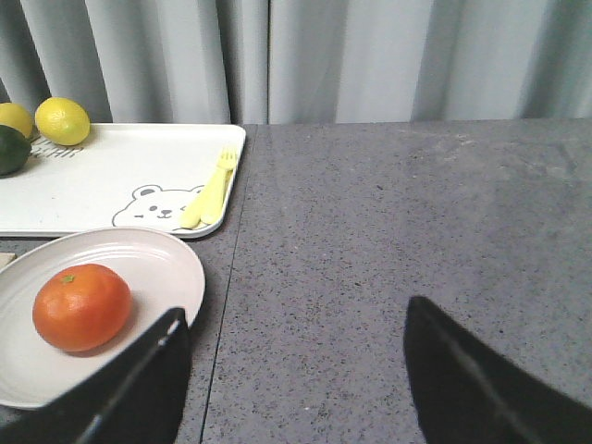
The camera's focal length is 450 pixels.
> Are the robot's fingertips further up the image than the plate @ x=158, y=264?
No.
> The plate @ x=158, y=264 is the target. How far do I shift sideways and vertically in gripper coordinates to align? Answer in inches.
5.5 in left and 5.4 in down.
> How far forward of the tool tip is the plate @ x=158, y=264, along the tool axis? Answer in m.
0.308 m.
